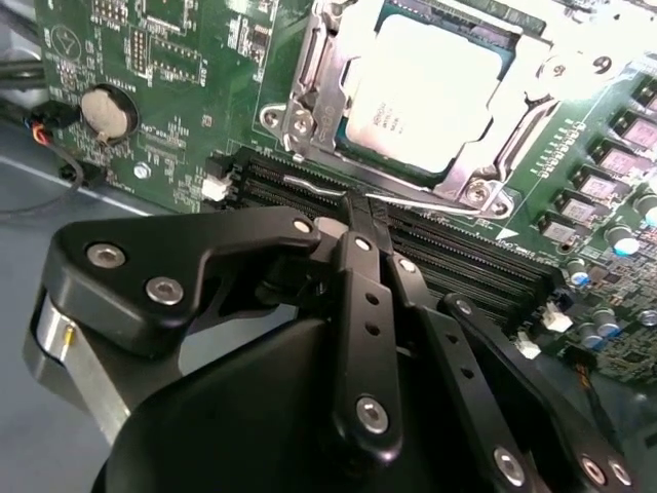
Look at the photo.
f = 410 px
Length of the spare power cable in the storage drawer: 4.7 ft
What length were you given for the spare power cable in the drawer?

4.7 ft

Compute the depth of the surface at <278, 256> in camera coordinates. Give it in cm.

10.5

Work out how far the motherboard socket at <307, 108> is from the camera's viewpoint. Give it in cm.

14.4

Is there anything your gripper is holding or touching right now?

The black fingertips are at the black memory slots, but it's not clear whether they are touching or holding anything.

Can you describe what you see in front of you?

A black multi-fingered gripper reaches over a green circuit board with a processor in a metal frame, a row of black memory slots and a round coin-cell battery.

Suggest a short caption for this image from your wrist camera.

Robot gripper over a green motherboard

